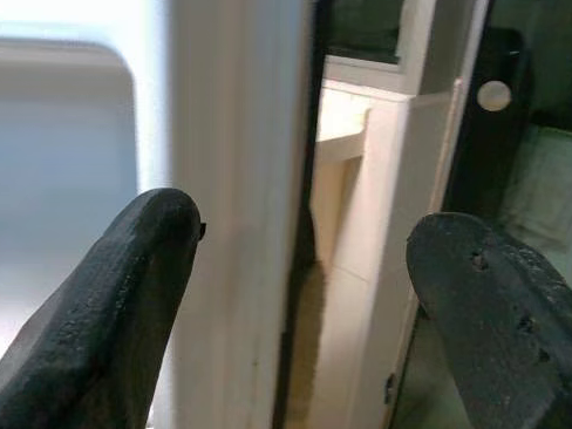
Q: Does the surface at <92, 27> lie beyond 2 inches of the camera? Return a boolean.
A: True
Q: In this picture, how far from the camera is the fridge door seen at <231, 141>?
A: From the lens, the fridge door seen at <231, 141> is about 7.0 inches away.
Q: From the surface at <313, 270>, how far is the fridge door seen at <231, 141>?
A: A straight line from the surface at <313, 270> to the fridge door seen at <231, 141> would be 4.3 inches long.
Q: Which is farther from the spot the photo was taken from, the surface at <347, 242> or the surface at <498, 281>?
A: Seen from the camera, of the surface at <347, 242> and the surface at <498, 281> the further one is the surface at <347, 242>.
